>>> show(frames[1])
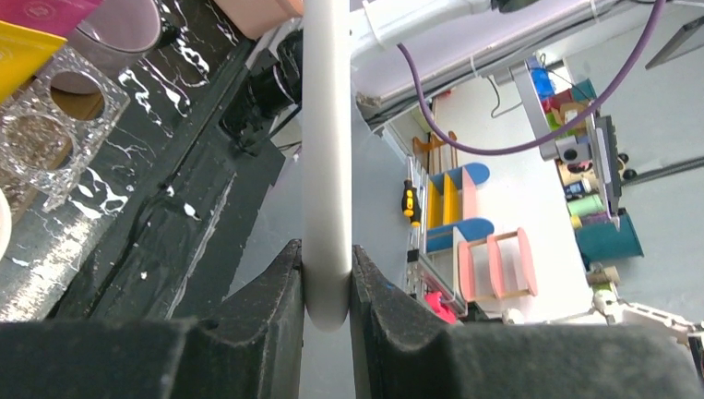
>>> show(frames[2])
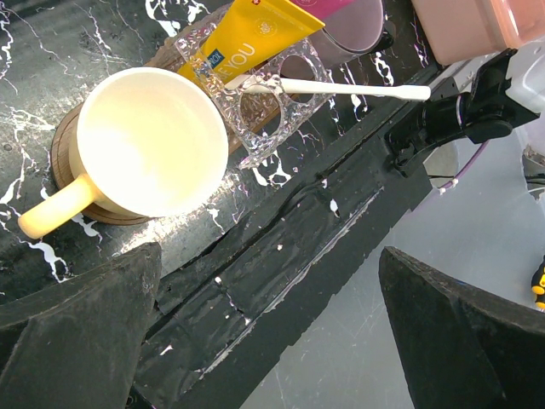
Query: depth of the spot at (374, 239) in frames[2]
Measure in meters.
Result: 0.48m
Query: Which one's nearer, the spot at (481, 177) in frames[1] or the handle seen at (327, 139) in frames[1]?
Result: The handle seen at (327, 139) in frames[1]
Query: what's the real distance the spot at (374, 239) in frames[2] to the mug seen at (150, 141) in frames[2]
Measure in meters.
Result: 0.35m
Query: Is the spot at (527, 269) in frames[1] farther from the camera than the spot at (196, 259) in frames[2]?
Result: Yes
